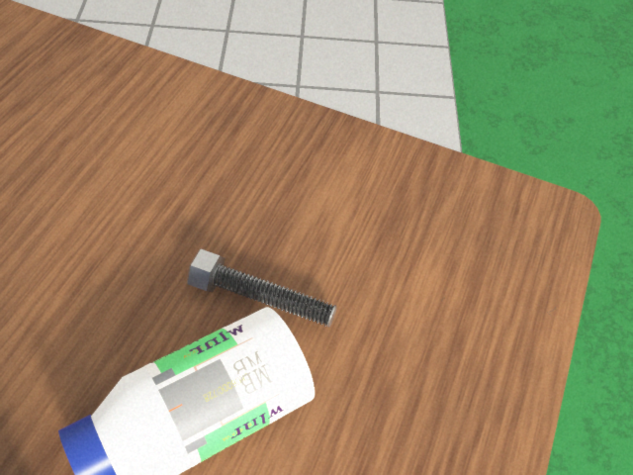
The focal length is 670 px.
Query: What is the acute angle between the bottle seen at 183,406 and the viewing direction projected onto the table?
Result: approximately 54°
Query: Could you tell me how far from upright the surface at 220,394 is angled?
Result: approximately 63°
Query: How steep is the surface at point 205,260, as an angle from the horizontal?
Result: approximately 0°
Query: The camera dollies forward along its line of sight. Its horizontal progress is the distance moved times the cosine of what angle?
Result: approximately 54°
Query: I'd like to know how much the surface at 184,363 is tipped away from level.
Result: approximately 21°
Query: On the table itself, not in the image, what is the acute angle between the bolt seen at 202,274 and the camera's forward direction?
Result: approximately 74°
